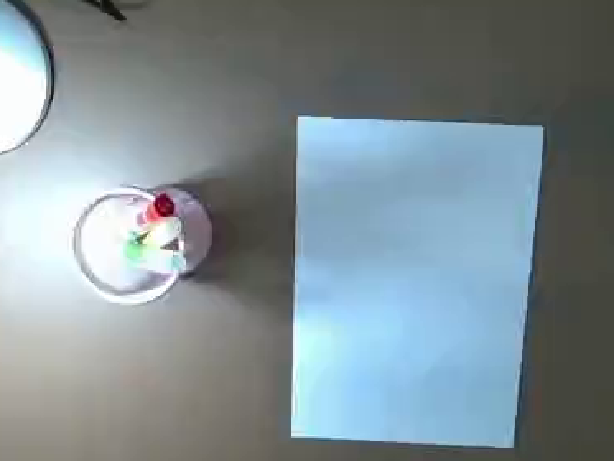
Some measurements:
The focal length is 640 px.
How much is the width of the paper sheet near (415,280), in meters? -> 0.212 meters
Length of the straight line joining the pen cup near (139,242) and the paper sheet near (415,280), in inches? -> 9.5 inches
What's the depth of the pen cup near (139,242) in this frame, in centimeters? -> 52.7 centimeters
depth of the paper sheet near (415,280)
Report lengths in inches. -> 22.7 inches
